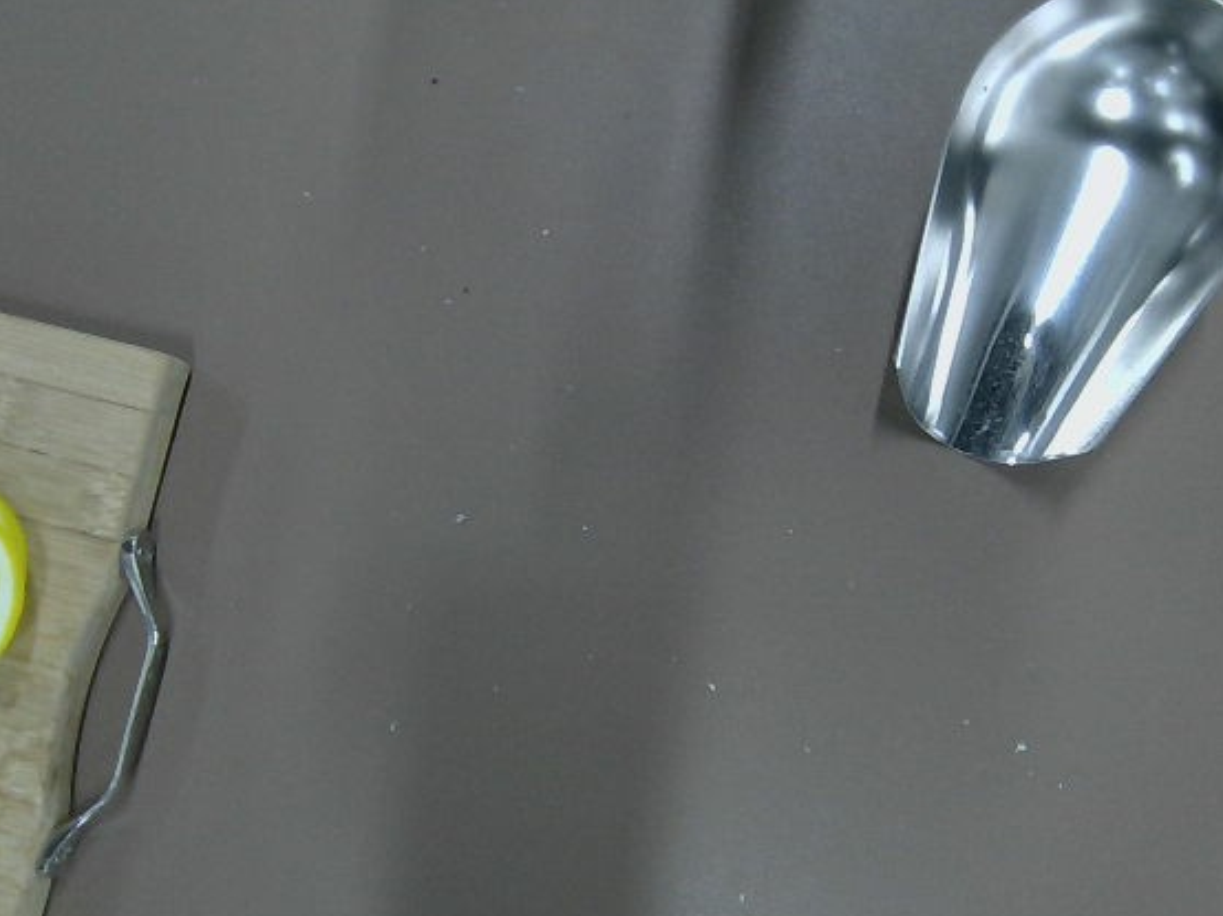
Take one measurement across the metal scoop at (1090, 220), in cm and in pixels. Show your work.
True span ≈ 9.6 cm
Endpoints: (952, 128), (1209, 299)
Span in pixels = √((1209 − 952)² + (299 − 128)²) = 309 px
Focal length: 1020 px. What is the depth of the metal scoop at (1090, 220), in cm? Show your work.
Distance from the camera = focal length × true span / span in pixels = 1020 × 9.6 / 309 = 31.7 cm
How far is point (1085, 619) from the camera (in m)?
0.340
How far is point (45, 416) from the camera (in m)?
0.344
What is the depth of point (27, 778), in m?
0.337
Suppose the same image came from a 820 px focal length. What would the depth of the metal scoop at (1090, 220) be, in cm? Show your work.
Distance from the camera = focal length × true span / span in pixels = 820 × 9.6 / 309 = 25.5 cm
